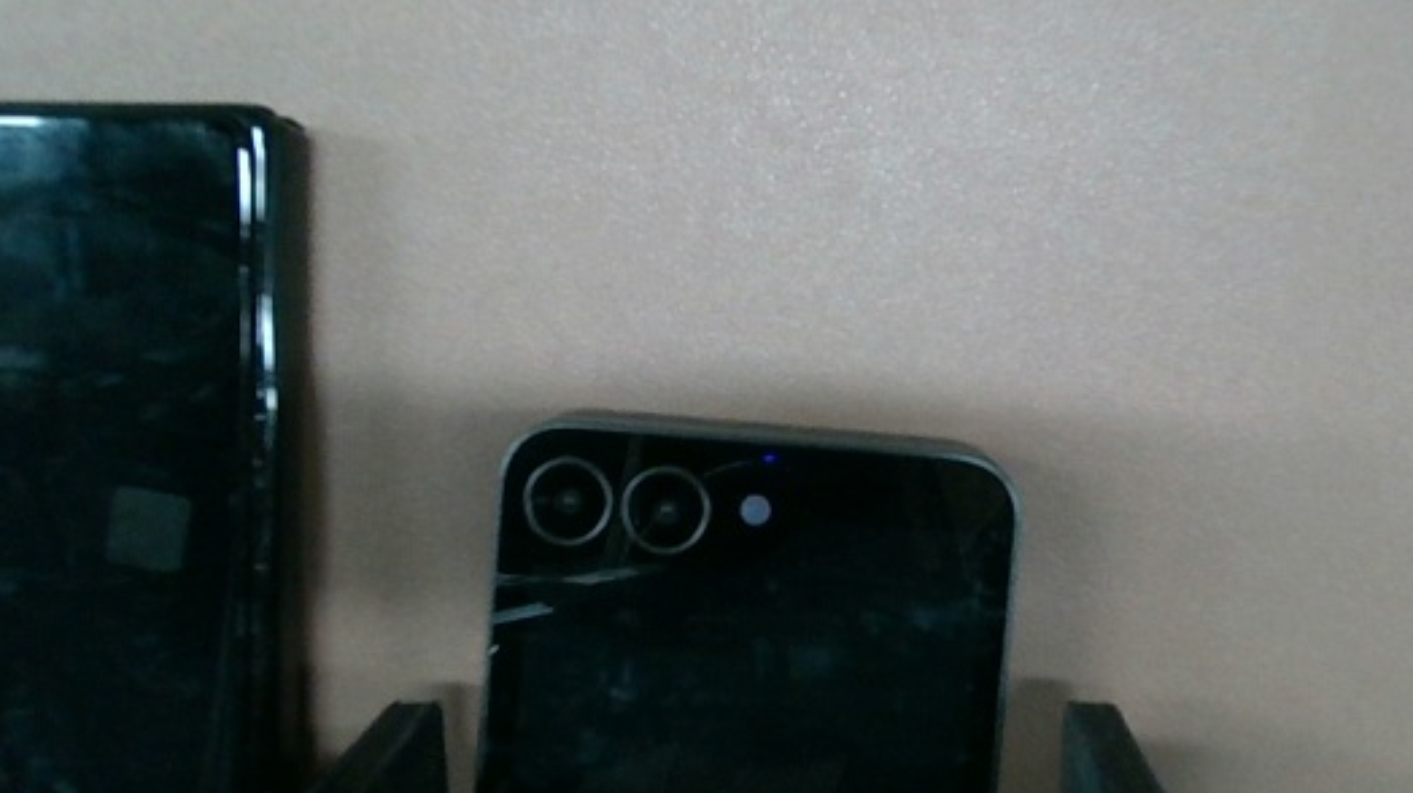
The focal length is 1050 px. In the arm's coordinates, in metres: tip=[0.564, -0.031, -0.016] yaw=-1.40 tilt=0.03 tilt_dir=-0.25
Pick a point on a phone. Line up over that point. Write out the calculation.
Phone: at (742, 713)
Spot straight below the gripper: (754, 727)
Error right in the picture ≈ 0.000 m
Error up in the picture ≈ 0.013 m
Picture right, in the arm's axes = (cos(yaw), sin(yaw)) = (cos(-1.40), sin(-1.40)) = (0.170, -0.985)
Picture up, in the arm's axes = (-sin(yaw), cos(yaw)) = (0.985, 0.170)
Move = error right × picture right + error up × picture up = 0.000 × (0.170, -0.985) + 0.013 × (0.985, 0.170) = (0.013, 0.002) m
Target = tip + move = (0.564, -0.031) + (0.013, 0.002) = (0.577, -0.029) m
Length of the move = √(0.013² + 0.002²) = 0.013 m
Lined up before the move (within 0.02 m)? 0.013 < 0.02, so yes
